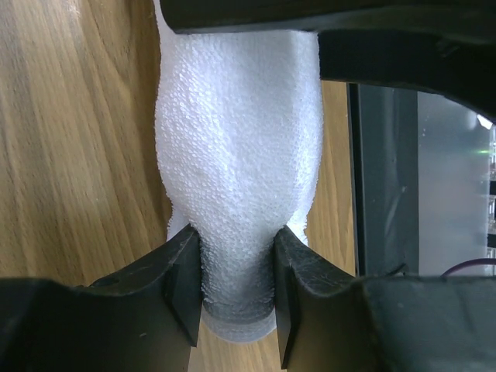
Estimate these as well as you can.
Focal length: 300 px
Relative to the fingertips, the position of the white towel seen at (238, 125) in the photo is higher.
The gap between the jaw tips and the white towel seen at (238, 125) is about 0.060 meters.
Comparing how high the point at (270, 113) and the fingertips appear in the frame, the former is higher.
